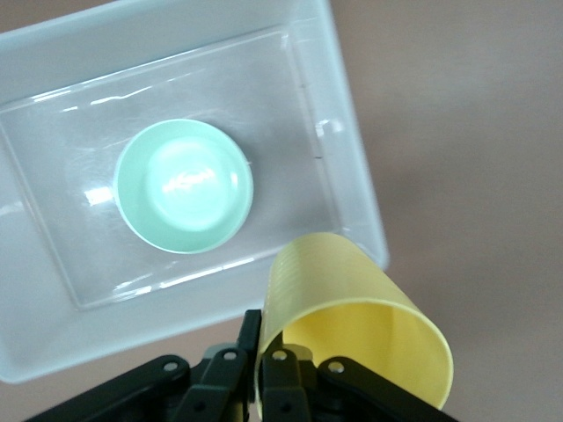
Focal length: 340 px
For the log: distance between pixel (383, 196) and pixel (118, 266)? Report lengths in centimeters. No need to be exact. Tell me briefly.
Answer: Straight-line distance, pixel (383, 196) to pixel (118, 266): 29 cm.
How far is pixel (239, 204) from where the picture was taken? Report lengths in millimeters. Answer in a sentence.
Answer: The distance from the camera to pixel (239, 204) is 349 mm.
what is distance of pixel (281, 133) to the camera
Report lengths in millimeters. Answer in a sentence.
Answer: From where the picture was taken, pixel (281, 133) is about 341 mm away.
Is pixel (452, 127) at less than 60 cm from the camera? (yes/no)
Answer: Yes.
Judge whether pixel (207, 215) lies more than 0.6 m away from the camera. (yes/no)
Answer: No.
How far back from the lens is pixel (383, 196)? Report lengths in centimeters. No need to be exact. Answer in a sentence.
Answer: From the lens, pixel (383, 196) is about 36 cm away.
